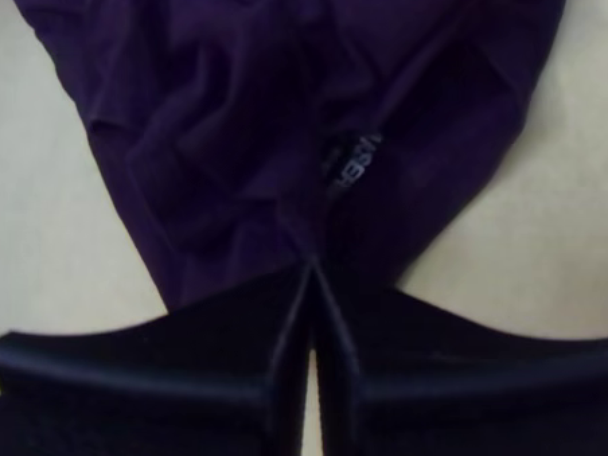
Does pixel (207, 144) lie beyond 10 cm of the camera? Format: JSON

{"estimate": true}

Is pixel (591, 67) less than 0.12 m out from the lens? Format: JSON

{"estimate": false}

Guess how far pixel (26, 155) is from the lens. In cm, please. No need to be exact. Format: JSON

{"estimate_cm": 28}

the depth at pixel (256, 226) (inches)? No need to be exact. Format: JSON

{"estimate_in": 8}

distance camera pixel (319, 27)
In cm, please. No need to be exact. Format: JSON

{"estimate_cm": 18}

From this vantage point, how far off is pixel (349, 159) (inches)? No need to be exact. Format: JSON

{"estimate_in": 7}

